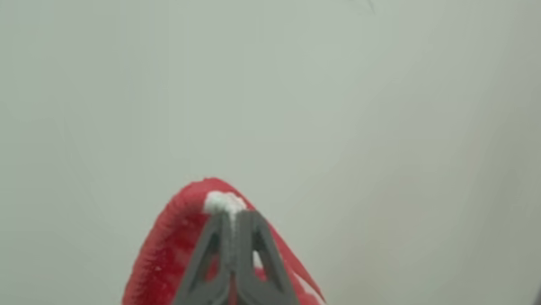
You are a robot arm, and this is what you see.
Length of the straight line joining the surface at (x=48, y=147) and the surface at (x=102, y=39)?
around 12.9 cm

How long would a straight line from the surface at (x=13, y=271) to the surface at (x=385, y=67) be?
around 52.0 cm

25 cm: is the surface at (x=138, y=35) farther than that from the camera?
yes

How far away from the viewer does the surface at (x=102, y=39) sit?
around 46.6 cm

